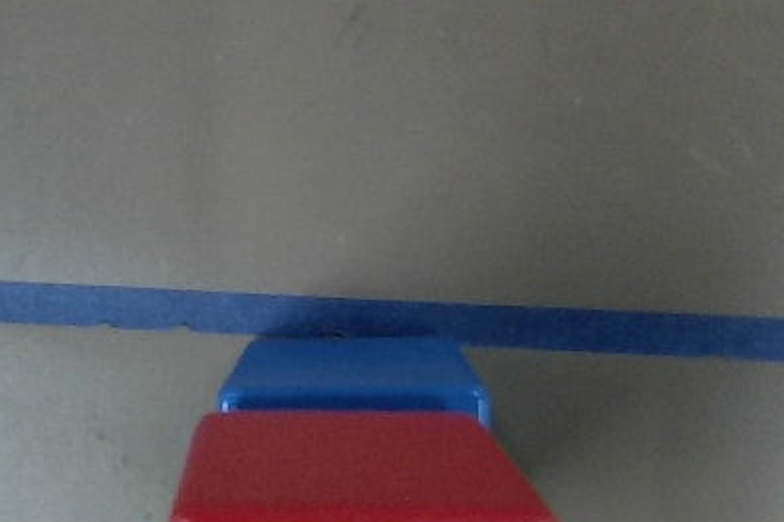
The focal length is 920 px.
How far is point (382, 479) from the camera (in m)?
0.13
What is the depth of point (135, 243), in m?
0.21
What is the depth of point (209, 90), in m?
0.20
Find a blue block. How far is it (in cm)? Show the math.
Pixel: (378, 372)
Edges: (234, 368), (480, 383)
Span in pixels = √((480 − 234)² + (383 − 368)²) = 246 px
True span ≈ 4.9 cm
Distance from the camera = focal length × true span ÷ span in pixels = 920 × 4.9 ÷ 246 = 18.3 cm
